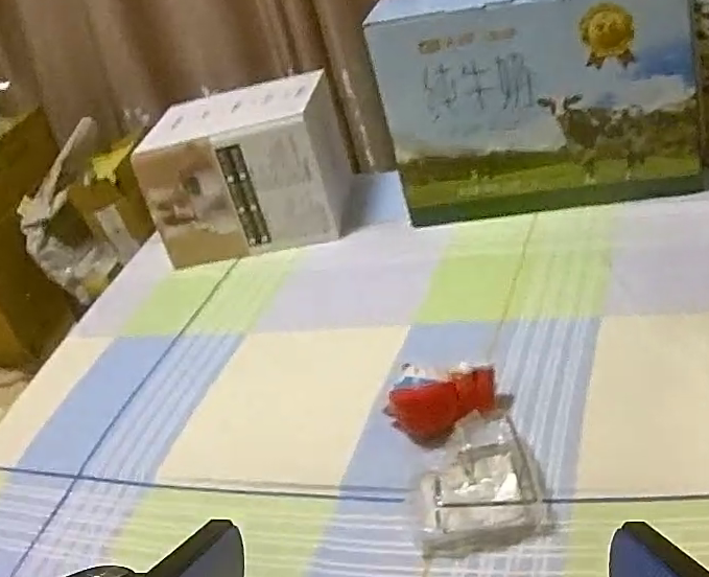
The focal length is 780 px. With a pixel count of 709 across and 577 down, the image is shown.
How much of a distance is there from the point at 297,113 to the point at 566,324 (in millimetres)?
312

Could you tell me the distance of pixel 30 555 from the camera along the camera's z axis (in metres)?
0.492

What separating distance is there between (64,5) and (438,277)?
1.481 m

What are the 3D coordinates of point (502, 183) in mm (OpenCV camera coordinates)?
(131, -95, 687)

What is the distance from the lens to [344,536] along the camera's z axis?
1.449 ft

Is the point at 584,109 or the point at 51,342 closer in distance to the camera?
the point at 584,109

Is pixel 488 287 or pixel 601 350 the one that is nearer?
pixel 601 350

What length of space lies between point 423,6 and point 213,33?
1.158m

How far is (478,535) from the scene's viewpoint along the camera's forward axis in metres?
0.413

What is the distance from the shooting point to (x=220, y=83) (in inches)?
68.61

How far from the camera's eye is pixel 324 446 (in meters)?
0.511

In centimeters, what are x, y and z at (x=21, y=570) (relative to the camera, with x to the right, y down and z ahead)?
(-23.4, 18.7, 48.0)

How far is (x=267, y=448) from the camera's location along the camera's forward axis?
20.64 inches

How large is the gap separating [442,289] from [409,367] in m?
0.161

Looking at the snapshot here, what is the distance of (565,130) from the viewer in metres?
0.646

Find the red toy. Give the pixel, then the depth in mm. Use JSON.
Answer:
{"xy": [438, 401], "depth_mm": 472}

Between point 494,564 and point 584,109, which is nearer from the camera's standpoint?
point 494,564

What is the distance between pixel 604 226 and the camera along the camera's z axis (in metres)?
0.650

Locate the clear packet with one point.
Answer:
[479, 495]
